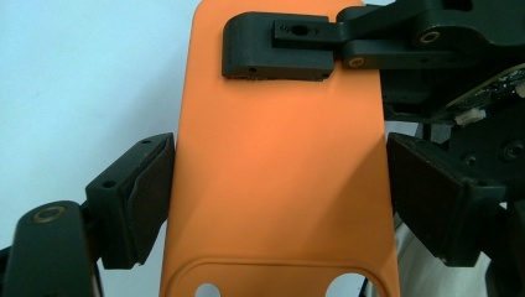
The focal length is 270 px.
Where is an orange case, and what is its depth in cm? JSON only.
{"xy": [281, 222], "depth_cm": 8.3}
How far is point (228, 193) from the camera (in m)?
0.085
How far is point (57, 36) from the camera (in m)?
0.192
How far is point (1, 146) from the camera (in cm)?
16.6
